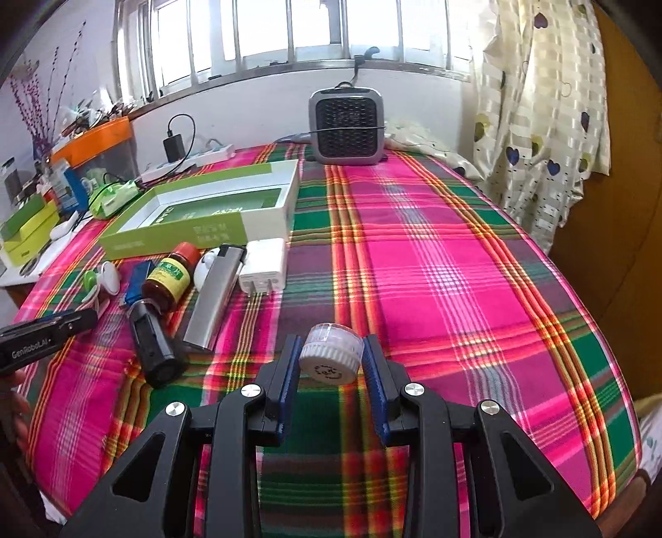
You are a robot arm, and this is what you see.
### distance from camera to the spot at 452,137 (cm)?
56.6

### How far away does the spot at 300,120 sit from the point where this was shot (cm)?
55.8

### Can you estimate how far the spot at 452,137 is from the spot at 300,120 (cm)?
41.3

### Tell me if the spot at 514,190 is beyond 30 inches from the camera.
No

